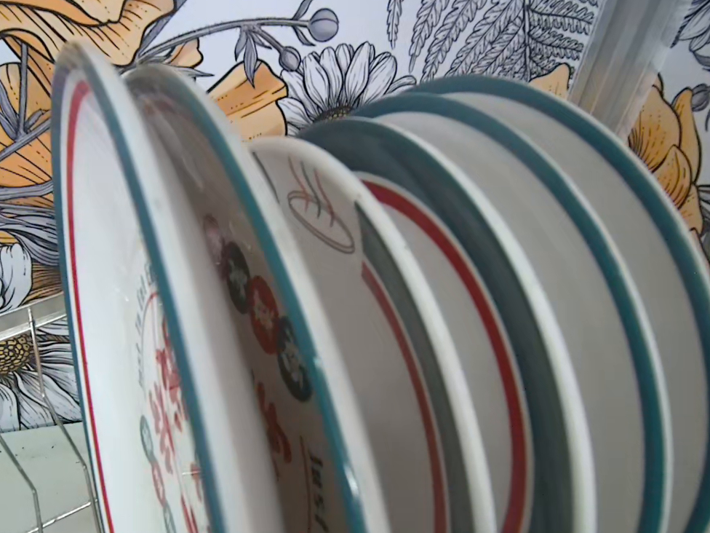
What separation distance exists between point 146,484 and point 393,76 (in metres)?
0.33

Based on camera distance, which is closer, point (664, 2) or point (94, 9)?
point (94, 9)

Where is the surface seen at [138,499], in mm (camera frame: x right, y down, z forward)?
(-94, 95, 192)

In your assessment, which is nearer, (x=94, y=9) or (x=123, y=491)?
(x=123, y=491)

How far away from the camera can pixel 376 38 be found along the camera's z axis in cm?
38.0

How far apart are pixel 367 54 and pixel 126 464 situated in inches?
12.34

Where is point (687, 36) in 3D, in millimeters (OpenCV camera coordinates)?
(222, -144, 391)

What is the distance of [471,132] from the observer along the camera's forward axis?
144mm

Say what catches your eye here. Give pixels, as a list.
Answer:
- red-character plate (177, 432)

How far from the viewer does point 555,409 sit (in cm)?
10.6

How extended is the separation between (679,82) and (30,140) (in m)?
0.47

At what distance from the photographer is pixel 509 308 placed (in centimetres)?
11.0

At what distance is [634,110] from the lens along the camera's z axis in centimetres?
43.1

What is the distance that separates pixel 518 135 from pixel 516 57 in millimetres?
320

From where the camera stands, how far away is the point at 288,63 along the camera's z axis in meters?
0.37

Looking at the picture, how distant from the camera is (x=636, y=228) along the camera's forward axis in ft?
0.43

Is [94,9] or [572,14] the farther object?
[572,14]

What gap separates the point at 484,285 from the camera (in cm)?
11.3
